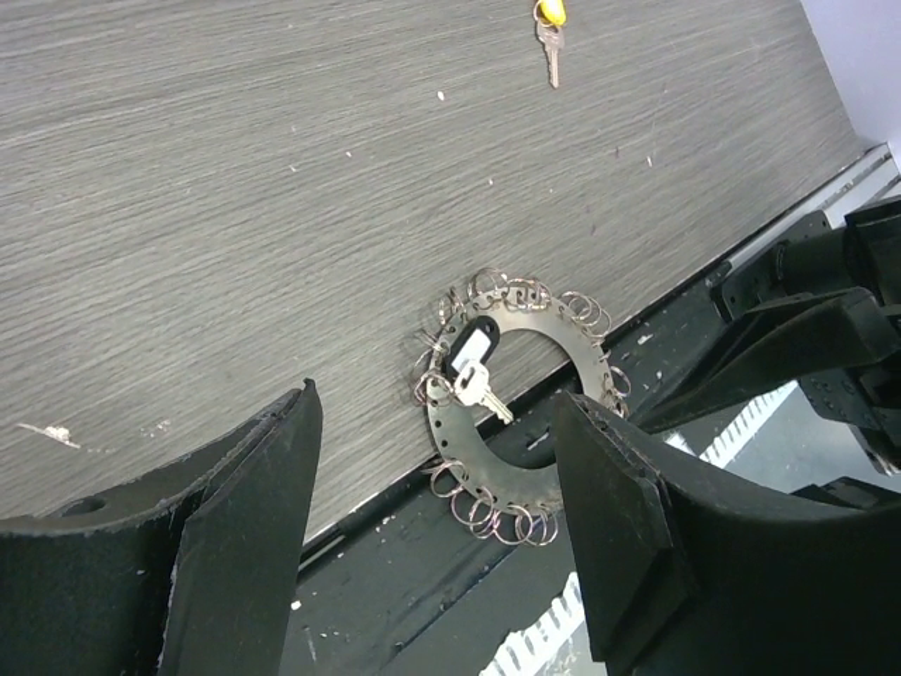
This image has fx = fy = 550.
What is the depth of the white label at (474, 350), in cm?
32.8
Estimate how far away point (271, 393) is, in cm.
27.1
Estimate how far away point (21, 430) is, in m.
0.223
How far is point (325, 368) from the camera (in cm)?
28.6
